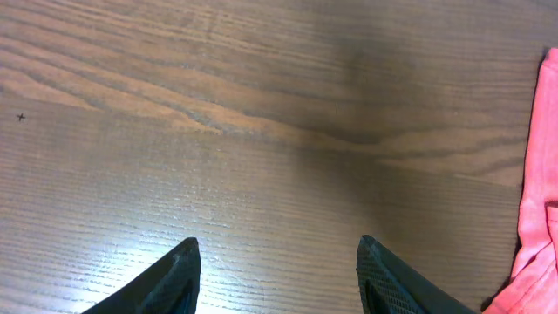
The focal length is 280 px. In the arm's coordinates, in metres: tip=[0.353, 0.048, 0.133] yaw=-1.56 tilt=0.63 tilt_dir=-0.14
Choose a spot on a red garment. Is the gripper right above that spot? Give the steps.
Red garment: at (529, 296)
Spot straight below the gripper: (258, 230)
Gap right in the image ≈ 0.236 m
Gap up in the image ≈ -0.055 m
Image right, in the arm's axes = (cos(yaw), sin(yaw)) = (cos(-1.56), sin(-1.56)) = (0.011, -1.000)
Image up, in the arm's axes = (-sin(yaw), cos(yaw)) = (1.000, 0.011)
Move = gap right * image right + gap up * image up = 0.236 * (0.011, -1.000) + (-0.055) * (1.000, 0.011) = (-0.052, -0.237) m
Goal = tip + move = (0.353, 0.048) + (-0.052, -0.237) = (0.301, -0.189) m
Length of the move = sqrt((-0.052)^2 + (-0.237)^2) = 0.243 m
Lined up (within 0.02 m)? 0.243 >= 0.02, so no
